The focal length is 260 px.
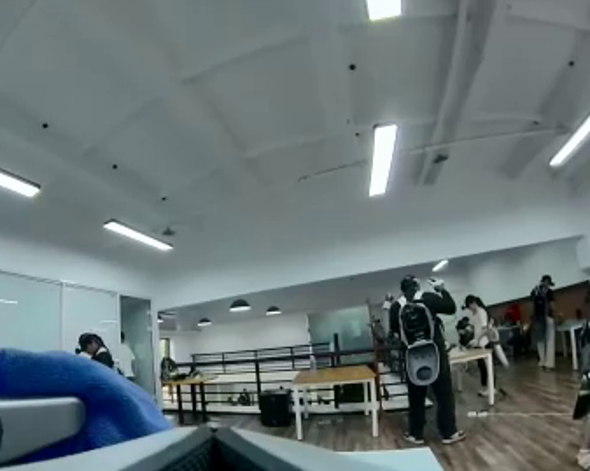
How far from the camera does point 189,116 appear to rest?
2.756m

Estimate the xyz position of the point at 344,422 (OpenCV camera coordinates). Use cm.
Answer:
(82.1, 250.0, 313.9)

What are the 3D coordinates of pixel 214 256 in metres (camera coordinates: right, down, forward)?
(-1.489, 0.366, 4.783)

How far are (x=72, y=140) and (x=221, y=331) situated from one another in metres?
4.777

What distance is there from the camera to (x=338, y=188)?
4.572 metres

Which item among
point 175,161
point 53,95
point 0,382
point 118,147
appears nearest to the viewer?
point 0,382

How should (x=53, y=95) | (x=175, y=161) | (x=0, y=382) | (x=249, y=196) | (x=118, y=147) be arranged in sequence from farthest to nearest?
(x=249, y=196) → (x=175, y=161) → (x=118, y=147) → (x=53, y=95) → (x=0, y=382)

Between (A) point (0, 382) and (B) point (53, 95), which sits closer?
(A) point (0, 382)

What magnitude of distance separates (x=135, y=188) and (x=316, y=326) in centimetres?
494.8

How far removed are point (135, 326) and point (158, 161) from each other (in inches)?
128.23

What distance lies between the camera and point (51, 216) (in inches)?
112.12

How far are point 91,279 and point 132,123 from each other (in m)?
2.492

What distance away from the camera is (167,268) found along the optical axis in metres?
4.880

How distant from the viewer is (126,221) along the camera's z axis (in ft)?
13.017

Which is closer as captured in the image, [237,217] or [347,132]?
[347,132]

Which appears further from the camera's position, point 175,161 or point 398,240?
point 398,240

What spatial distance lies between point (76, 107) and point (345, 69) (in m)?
2.712

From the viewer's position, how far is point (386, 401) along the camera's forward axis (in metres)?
3.721

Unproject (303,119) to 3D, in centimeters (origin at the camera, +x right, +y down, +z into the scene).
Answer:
(14.1, -137.2, 320.4)

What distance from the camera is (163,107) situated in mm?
2535

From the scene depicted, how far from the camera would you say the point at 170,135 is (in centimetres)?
289.5

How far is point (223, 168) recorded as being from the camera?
370.9 centimetres

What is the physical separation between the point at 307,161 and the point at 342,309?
158.60 inches
